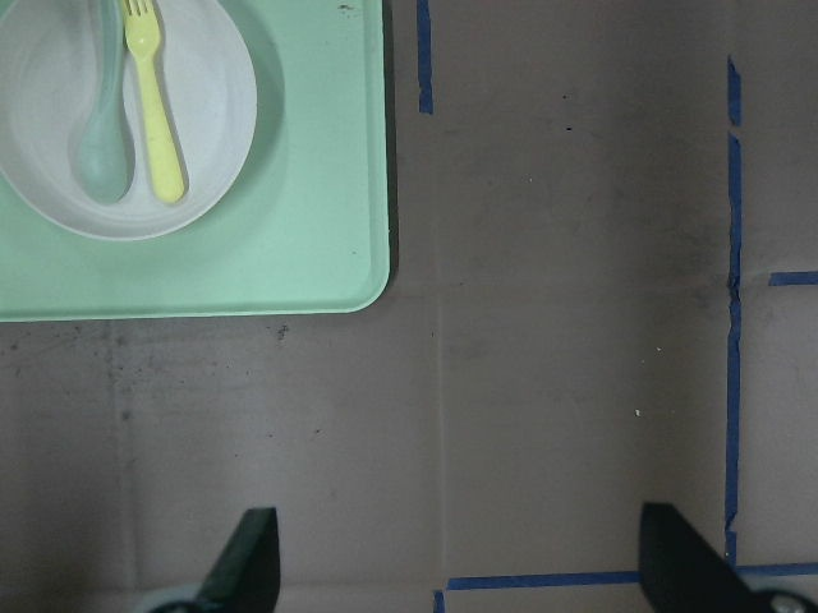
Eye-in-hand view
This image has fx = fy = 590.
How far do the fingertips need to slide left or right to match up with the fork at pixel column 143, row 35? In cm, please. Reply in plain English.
Estimate: 21.1 cm left.
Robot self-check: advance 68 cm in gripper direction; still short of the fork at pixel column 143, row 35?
no
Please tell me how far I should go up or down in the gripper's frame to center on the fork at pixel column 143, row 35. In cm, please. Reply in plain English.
Move 22.9 cm up.
